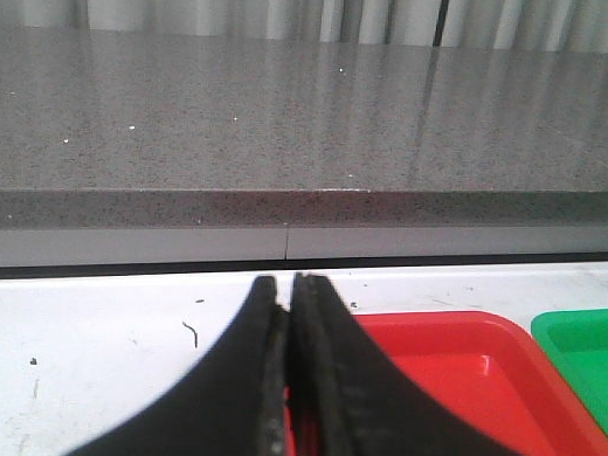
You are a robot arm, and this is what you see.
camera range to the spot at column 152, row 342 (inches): 19.6
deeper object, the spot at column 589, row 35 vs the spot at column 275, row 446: spot at column 589, row 35
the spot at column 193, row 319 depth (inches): 20.7
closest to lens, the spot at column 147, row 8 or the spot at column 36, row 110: spot at column 36, row 110
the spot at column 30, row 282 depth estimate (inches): 21.6
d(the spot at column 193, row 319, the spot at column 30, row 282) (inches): 6.5
